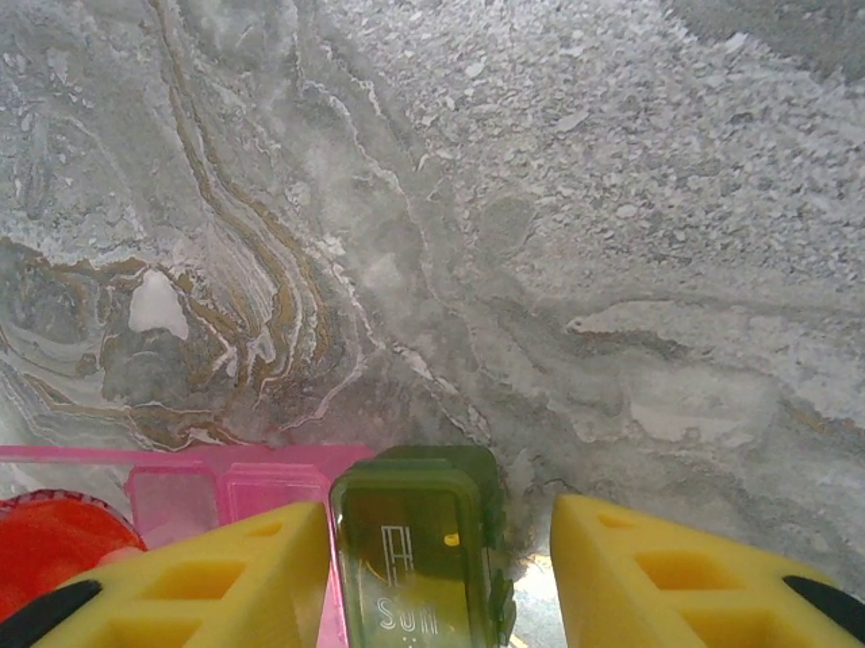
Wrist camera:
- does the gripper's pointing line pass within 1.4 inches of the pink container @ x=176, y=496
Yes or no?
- No
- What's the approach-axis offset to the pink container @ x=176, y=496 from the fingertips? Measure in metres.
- 0.020 metres
